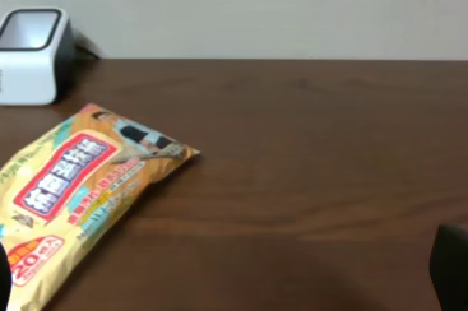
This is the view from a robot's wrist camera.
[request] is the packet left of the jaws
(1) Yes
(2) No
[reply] (1) Yes
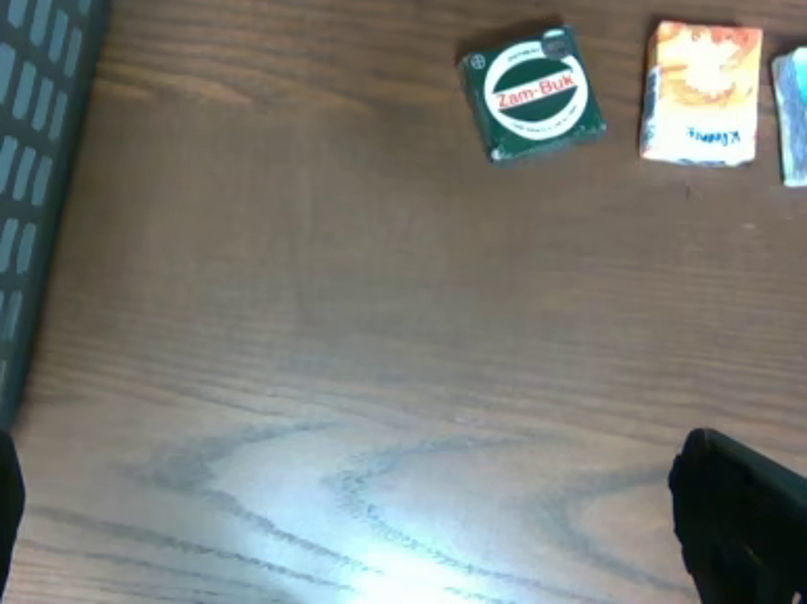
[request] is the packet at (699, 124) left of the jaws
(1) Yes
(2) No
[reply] (2) No
